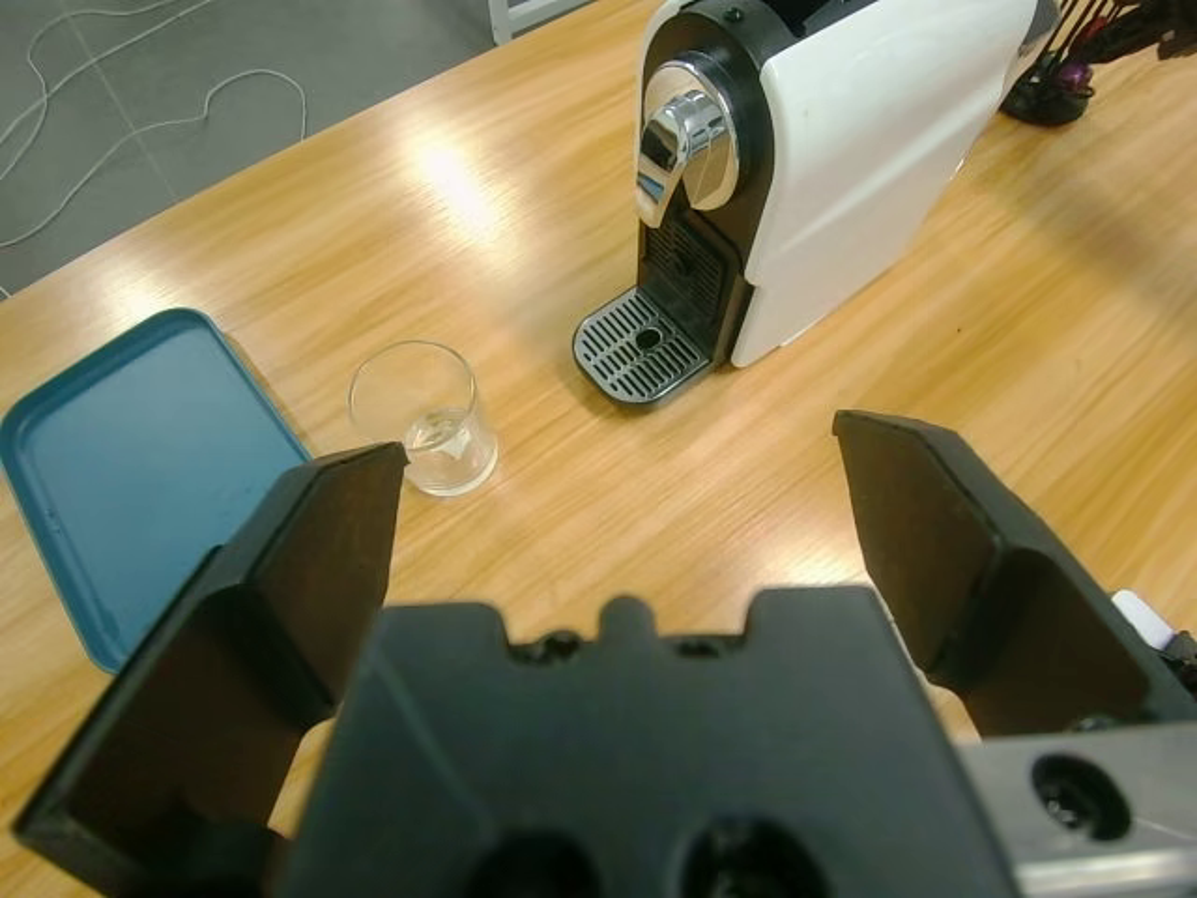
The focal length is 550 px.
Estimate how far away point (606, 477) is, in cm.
38.6
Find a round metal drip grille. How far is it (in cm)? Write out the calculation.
Position in the image: (629, 347)
Edges: (595, 312), (673, 390)
Apparent span = √((673 − 595)² + (390 − 312)²) = 110 px
Real span ≈ 8.2 cm
Depth = focal length × real span ÷ apparent span = 550 × 8.2 ÷ 110 = 41.0 cm
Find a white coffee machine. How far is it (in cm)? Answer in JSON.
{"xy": [808, 126], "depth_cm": 23.6}
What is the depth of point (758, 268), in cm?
30.0
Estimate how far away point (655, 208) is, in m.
0.277
